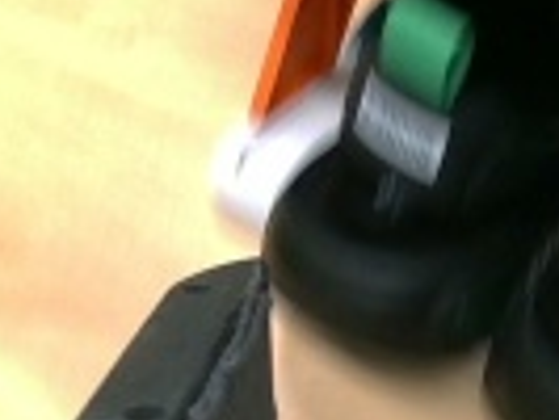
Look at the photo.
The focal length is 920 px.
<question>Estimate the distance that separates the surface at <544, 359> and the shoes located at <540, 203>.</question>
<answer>Approximately 4.8 cm.</answer>
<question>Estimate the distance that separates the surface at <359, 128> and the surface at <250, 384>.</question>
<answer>Approximately 15.4 cm.</answer>
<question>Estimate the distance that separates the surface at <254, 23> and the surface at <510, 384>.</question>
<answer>Approximately 22.4 cm.</answer>
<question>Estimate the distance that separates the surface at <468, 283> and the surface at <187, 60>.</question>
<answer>Approximately 18.7 cm.</answer>
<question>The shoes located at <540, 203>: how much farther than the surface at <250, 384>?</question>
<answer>Approximately 14.2 cm.</answer>
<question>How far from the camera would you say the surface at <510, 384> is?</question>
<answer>Approximately 20.4 cm.</answer>
